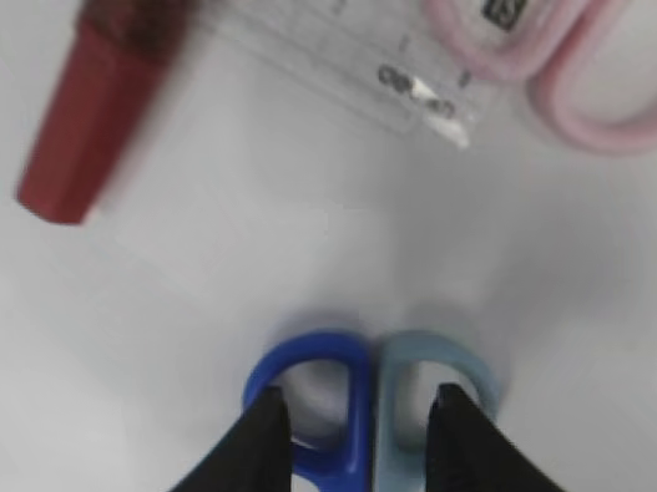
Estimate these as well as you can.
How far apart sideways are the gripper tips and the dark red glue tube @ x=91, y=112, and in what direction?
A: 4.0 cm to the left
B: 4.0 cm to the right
A
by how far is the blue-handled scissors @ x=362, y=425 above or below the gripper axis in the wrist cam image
0.7 cm down
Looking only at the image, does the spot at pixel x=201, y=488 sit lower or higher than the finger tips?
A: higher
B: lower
B
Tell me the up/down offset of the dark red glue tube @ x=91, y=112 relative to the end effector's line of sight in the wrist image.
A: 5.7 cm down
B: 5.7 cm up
B
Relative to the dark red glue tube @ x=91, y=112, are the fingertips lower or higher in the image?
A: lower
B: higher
A
